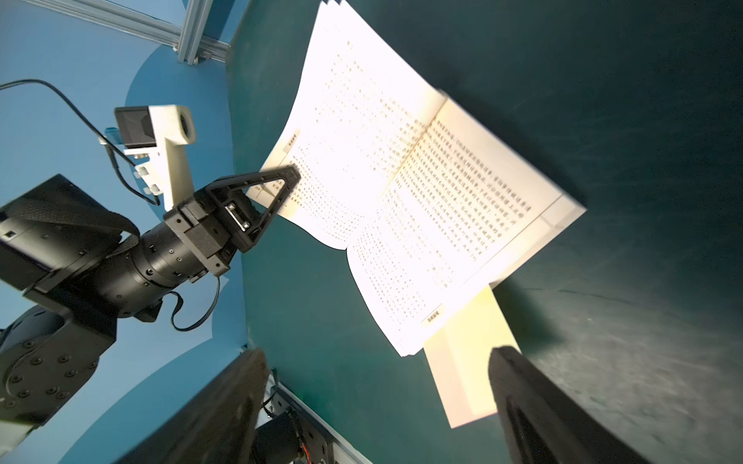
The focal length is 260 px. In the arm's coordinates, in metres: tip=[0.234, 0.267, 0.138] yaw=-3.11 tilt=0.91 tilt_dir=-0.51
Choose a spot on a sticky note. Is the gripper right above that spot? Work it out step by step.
Sticky note: at (470, 353)
Where the gripper would land: (508, 299)
Gap right in the image: about -0.020 m
Gap up in the image: about -0.038 m
Image right, in the arm's axes = (cos(yaw), sin(yaw)) = (cos(-3.11), sin(-3.11)) = (-1.000, -0.032)
Image up, in the arm's axes = (-sin(yaw), cos(yaw)) = (0.032, -1.000)
Move = gap right * image right + gap up * image up = -0.020 * (-1.000, -0.032) + (-0.038) * (0.032, -1.000) = (0.019, 0.039) m
Goal = tip + move = (0.234, 0.267) + (0.019, 0.039) = (0.253, 0.306) m
Distance to move = sqrt(0.019^2 + 0.039^2) = 0.043 m
Lined up (within 0.02 m)? 0.043 >= 0.02, so no
